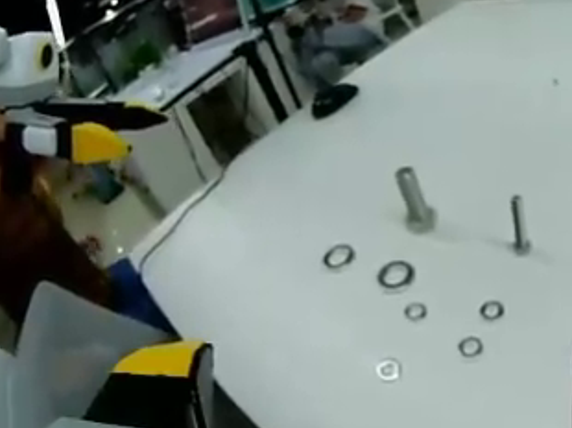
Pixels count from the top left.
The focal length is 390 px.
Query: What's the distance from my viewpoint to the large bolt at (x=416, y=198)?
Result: 35.9 centimetres.
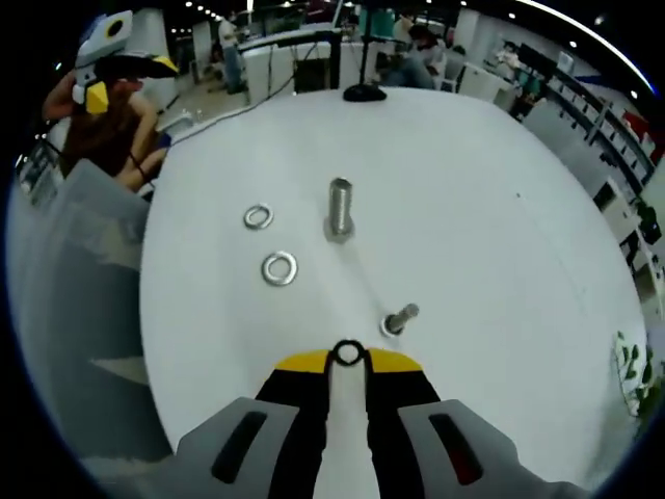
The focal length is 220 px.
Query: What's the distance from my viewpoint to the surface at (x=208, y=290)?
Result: 19.2 centimetres.
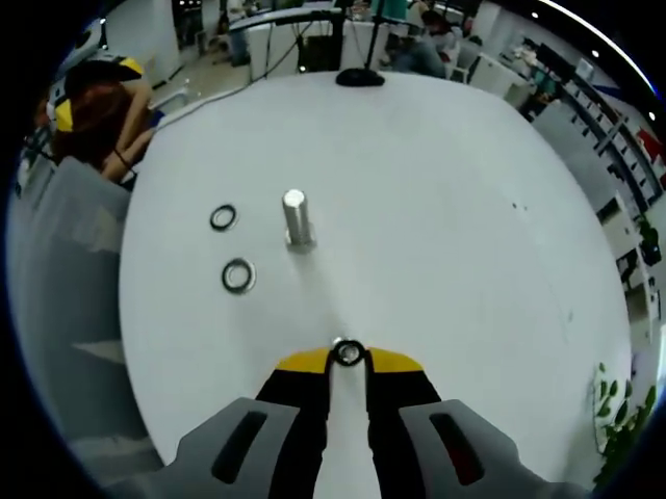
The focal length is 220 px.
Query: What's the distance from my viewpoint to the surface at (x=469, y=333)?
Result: 18.9 centimetres.
